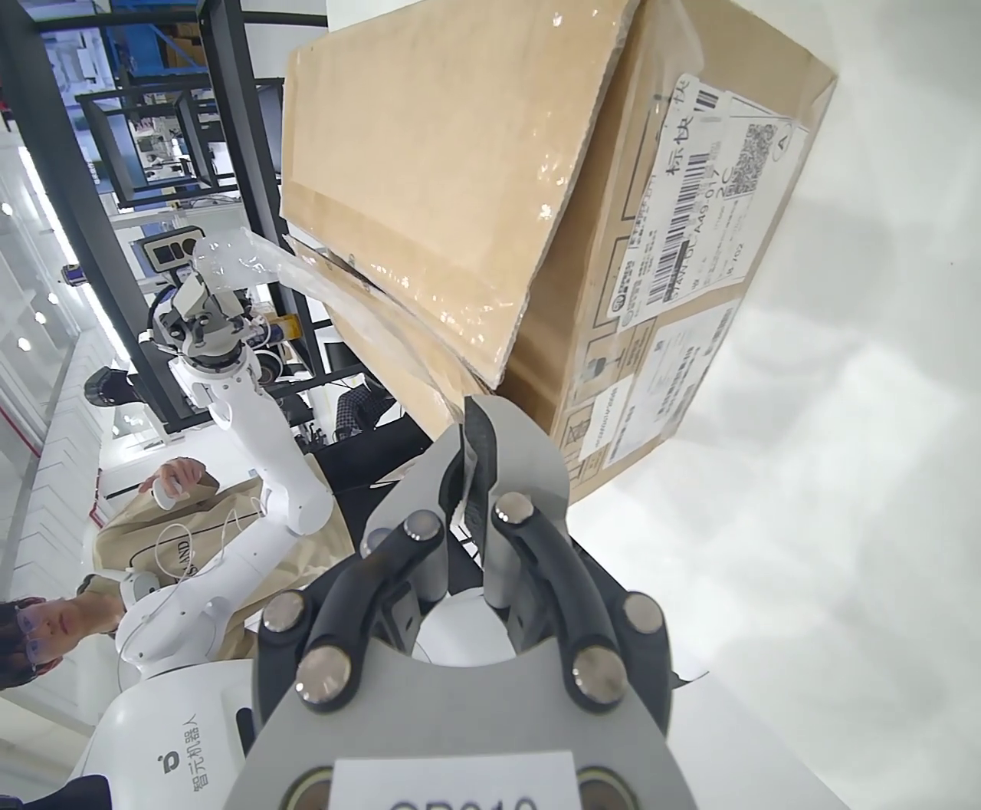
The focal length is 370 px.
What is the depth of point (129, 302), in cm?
72.9
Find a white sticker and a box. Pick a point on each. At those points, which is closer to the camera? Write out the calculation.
White sticker: pixel (726, 159), depth ≈ 13.3 cm
Box: pixel (563, 186), depth ≈ 10.2 cm
Comparison: 10.2 < 13.3
Answer: box
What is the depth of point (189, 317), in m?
0.37
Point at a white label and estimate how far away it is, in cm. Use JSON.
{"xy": [516, 780], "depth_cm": 4.6}
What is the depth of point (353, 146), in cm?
19.9
